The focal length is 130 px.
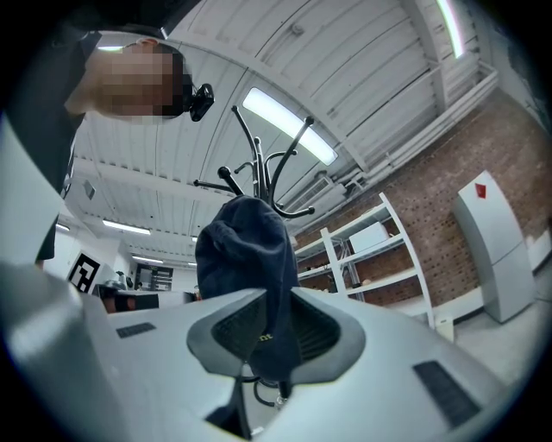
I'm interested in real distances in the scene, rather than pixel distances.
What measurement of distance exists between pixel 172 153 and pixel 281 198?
200.5 cm

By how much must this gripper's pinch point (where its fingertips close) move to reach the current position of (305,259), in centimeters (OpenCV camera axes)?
(68.4, 78.2, 278.4)

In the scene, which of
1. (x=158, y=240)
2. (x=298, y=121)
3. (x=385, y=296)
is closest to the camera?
(x=298, y=121)

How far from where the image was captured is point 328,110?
4.078ft

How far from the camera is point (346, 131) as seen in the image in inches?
59.30

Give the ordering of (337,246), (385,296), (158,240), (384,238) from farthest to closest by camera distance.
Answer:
1. (158,240)
2. (337,246)
3. (385,296)
4. (384,238)

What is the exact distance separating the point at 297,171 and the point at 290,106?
102.1 cm

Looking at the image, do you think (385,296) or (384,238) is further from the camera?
(385,296)

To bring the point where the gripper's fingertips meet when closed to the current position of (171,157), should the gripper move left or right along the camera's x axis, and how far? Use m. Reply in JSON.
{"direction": "left", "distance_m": 1.482}

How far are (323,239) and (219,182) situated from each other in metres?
1.932

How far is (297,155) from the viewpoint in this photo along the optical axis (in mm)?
1812

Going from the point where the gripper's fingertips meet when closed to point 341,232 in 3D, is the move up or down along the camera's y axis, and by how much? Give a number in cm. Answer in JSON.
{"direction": "down", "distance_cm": 8.7}

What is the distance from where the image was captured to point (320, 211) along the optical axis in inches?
103.55

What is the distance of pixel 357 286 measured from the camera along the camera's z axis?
1.483 m

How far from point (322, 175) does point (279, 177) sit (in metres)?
0.747

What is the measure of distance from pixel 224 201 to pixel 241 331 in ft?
7.916

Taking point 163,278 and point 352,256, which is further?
point 163,278

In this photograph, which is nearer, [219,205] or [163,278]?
[219,205]

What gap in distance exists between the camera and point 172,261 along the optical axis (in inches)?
147.53

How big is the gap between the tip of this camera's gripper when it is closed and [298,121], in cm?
140.0

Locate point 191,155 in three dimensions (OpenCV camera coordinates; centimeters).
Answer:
(-117.7, -93.9, 151.5)

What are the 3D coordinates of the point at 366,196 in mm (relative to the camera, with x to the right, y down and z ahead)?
(1663, -494, 2110)

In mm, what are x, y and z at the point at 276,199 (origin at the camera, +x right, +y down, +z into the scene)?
(3, -479, 2658)

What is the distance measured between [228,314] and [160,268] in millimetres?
5394

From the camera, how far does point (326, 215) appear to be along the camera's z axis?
2661 mm

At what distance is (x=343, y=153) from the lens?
1.810 metres

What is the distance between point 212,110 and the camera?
1.088 metres
